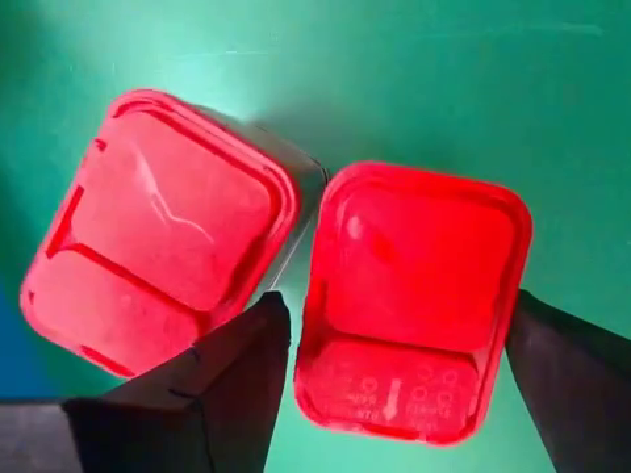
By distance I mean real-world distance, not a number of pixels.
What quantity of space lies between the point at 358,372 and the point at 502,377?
0.113 metres

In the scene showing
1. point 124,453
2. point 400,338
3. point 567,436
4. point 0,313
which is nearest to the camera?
point 124,453

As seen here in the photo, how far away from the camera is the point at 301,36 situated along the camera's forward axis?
162 millimetres

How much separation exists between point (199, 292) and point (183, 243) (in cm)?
1.1

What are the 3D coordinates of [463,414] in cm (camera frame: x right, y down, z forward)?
(3.5, 4.2, 9.6)

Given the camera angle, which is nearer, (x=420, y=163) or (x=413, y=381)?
(x=413, y=381)

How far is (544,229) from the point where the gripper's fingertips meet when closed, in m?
0.094

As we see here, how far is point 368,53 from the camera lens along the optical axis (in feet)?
0.526

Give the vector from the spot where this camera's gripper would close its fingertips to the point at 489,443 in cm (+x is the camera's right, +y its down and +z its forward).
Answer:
(5.9, 7.4, 7.8)

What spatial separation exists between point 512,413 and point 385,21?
6.79 inches

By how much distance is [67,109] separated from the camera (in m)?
0.178

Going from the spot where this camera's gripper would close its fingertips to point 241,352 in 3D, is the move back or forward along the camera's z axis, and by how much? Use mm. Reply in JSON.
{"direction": "back", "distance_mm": 35}

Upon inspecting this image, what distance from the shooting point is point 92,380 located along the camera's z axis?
0.200 m

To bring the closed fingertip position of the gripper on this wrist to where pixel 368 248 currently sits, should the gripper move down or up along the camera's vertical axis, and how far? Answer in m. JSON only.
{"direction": "up", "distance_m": 0.018}

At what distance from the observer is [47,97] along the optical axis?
0.178m

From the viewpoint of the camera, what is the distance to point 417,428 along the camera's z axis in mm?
98

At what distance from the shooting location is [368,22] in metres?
0.158

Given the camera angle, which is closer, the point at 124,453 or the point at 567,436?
the point at 124,453

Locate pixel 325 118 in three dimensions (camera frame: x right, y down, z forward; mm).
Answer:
(4, -46, 167)

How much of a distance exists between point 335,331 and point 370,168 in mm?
37

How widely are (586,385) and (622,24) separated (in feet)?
0.480

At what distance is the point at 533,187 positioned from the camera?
161 mm

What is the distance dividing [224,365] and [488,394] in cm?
6.3

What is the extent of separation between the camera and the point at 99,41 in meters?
0.172

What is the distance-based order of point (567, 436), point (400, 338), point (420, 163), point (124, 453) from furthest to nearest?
point (420, 163)
point (400, 338)
point (567, 436)
point (124, 453)

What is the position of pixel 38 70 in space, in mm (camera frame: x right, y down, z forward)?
(-107, -65, 177)

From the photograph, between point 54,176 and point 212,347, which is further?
point 54,176
